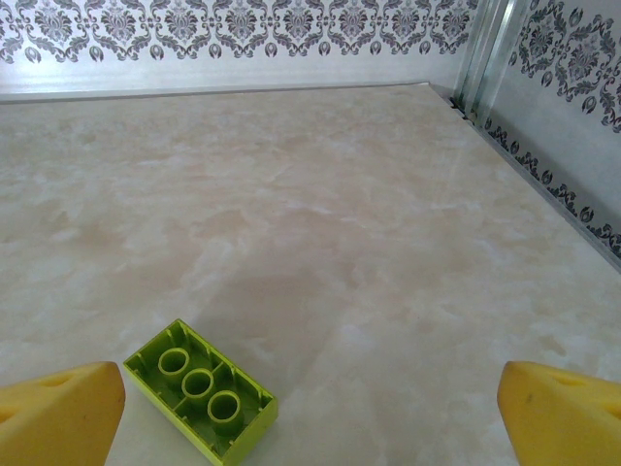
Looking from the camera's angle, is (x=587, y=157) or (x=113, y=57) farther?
(x=113, y=57)

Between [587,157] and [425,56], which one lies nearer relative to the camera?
[587,157]

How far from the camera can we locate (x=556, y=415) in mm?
74

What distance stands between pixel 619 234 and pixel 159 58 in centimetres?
46.7

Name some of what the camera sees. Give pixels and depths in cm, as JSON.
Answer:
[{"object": "lime brick", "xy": [201, 388], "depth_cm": 16.9}]

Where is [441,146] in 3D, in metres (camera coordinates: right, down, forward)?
(0.123, -0.086, 0.360)

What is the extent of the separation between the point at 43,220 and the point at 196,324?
0.148 m

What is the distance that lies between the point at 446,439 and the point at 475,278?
0.106 metres

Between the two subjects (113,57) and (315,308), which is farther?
(113,57)

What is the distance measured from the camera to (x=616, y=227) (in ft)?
1.057

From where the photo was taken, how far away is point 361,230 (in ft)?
0.884

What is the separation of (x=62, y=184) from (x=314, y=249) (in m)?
0.206

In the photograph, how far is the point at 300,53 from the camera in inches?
16.63

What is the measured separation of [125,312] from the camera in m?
0.213

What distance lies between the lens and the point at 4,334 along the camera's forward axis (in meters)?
0.200

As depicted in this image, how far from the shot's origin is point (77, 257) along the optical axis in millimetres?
241

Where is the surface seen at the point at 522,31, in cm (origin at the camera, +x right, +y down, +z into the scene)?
(22.7, -22.0, 40.5)

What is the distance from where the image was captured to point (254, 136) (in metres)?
0.358
